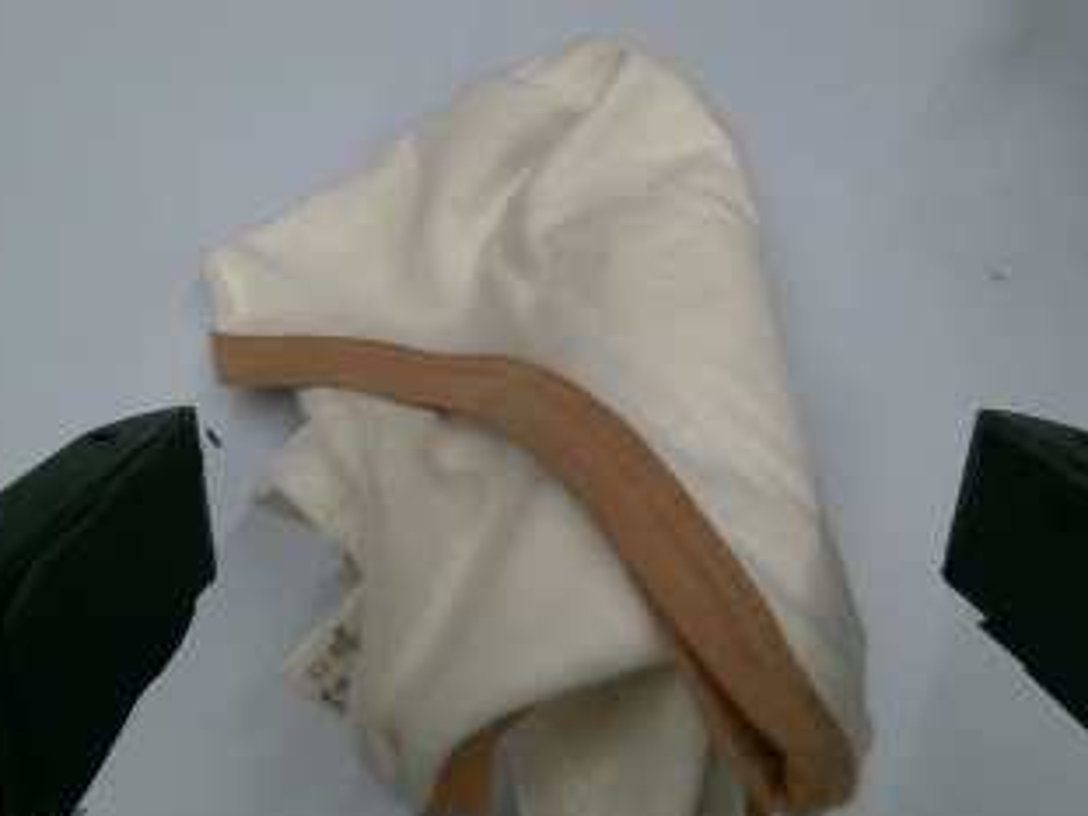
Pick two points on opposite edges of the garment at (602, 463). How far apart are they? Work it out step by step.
True size ≈ 6.9 cm
Edges: (354, 556), (790, 393)
Size in pixels = √((790 - 354)² + (556 - 393)²) = 465 px
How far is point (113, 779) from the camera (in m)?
0.145
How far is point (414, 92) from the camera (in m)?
0.206
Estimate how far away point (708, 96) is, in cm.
20.5
